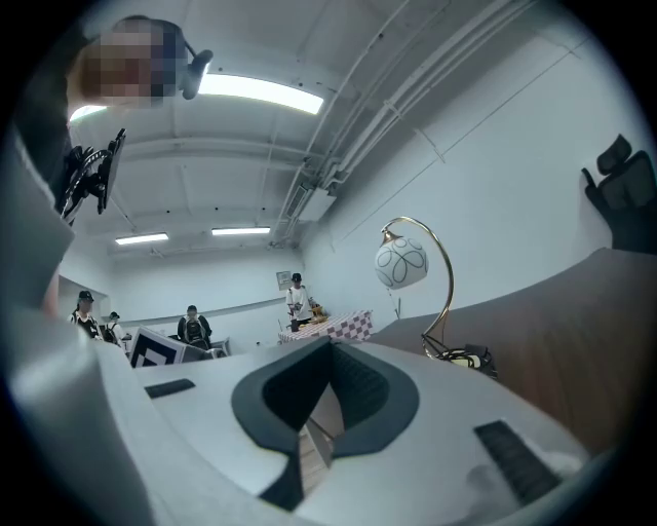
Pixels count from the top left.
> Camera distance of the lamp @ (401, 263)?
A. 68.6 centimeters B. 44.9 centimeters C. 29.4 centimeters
C. 29.4 centimeters
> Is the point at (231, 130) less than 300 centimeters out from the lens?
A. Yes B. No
A. Yes
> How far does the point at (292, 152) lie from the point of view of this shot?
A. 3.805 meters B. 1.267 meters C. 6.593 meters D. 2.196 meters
D. 2.196 meters
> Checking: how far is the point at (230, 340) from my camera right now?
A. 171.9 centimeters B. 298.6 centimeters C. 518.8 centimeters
B. 298.6 centimeters
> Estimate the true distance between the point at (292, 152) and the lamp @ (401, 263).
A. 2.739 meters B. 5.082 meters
A. 2.739 meters
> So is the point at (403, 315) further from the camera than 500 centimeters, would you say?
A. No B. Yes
A. No
